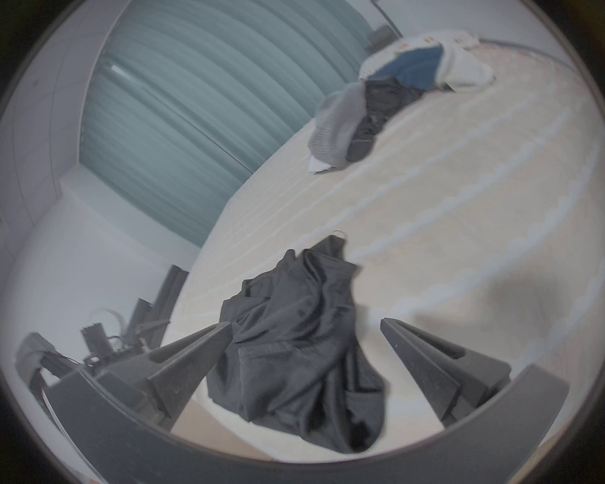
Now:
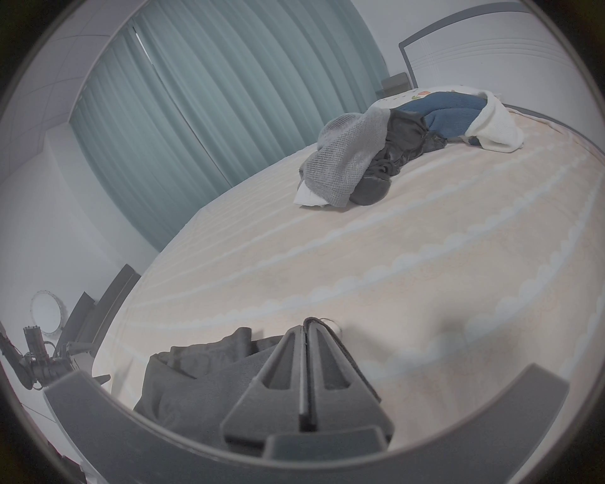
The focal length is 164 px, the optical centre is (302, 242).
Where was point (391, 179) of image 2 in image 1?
[376, 136]
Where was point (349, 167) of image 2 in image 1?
[339, 137]
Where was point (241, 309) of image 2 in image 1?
[286, 246]
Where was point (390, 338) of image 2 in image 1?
[370, 231]
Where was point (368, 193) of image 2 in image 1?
[357, 152]
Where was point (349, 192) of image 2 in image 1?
[344, 154]
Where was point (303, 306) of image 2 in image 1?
[324, 230]
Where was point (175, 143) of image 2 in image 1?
[190, 148]
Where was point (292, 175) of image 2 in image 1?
[303, 150]
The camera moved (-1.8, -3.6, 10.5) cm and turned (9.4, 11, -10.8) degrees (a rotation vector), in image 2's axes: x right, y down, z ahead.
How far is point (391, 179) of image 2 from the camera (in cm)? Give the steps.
Match in image 1: (376, 136)
Lens distortion: too large to triangulate
Estimated depth ≈ 24.1 cm
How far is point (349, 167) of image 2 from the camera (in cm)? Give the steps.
Match in image 1: (339, 137)
Lens distortion: too large to triangulate
Estimated depth ≈ 20.6 cm
